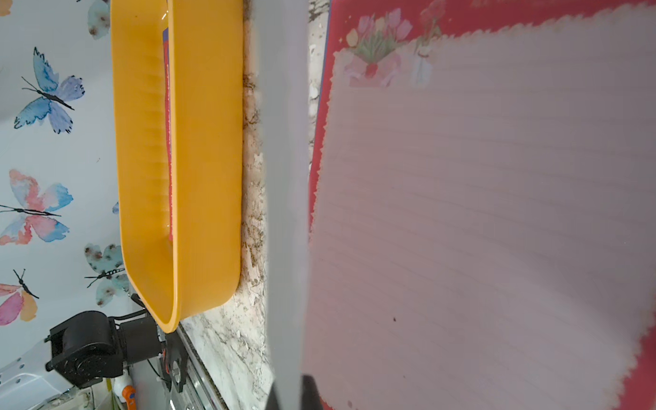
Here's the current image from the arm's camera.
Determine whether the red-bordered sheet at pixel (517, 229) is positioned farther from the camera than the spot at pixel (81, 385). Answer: no
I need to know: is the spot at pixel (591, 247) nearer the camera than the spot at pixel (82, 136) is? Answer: yes
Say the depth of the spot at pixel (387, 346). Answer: 7.2 in
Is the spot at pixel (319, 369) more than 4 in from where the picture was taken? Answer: yes
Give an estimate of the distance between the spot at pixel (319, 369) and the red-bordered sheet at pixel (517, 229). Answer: 6.1 in
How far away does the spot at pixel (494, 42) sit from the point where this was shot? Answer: 5.6 in
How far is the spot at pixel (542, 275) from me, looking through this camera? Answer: 5.2 in
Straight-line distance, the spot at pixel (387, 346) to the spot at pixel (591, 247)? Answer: 4.1 in
